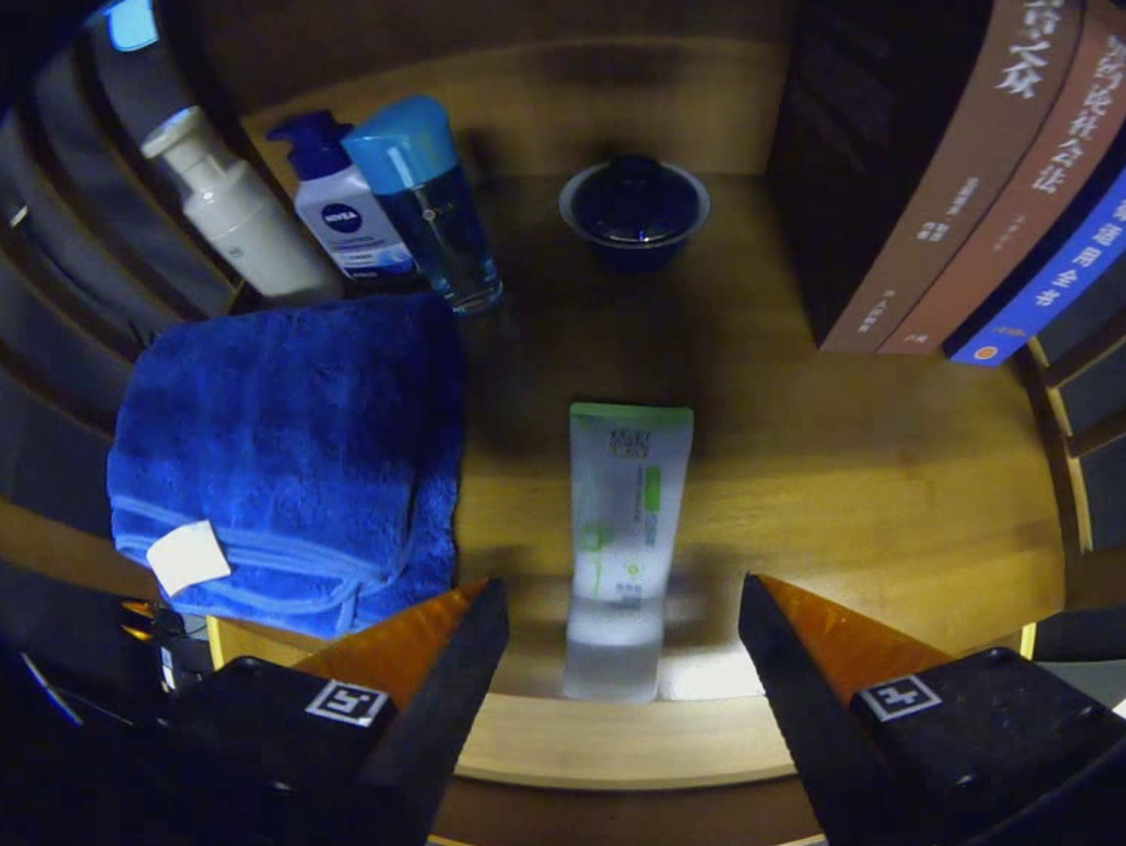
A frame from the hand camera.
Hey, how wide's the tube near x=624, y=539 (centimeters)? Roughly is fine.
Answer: Approx. 4 centimeters
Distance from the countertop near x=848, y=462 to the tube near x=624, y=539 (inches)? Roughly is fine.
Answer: Approx. 5 inches
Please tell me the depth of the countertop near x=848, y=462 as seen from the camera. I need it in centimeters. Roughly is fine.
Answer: Approx. 21 centimeters
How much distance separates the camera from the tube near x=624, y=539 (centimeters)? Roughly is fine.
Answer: Approx. 18 centimeters
